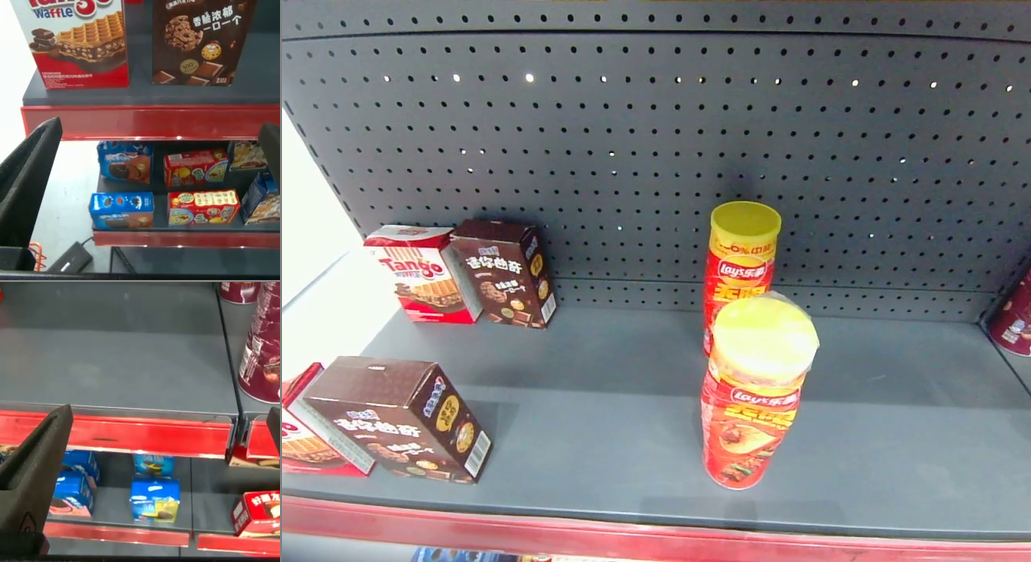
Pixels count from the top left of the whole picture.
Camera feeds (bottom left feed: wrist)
Ranking the point at (129, 371) and the point at (174, 486) by distance from the camera, which comes out farther?
the point at (174, 486)
Say the depth of the point at (82, 328). Measure in centimetres.
about 34.3cm
What distance is the point at (169, 448) from the camera at? Measure in centimetres.
about 25.6cm
Along the viewing direction, how far away is the point at (150, 494)? Measure in centimetres.
about 48.8cm
Where along the depth axis is the point at (142, 497), counting from the camera? Measure in centimetres.
about 48.7cm
What depth would a depth sensor at the camera report for the point at (70, 362)? Measure in centimetres.
about 30.0cm
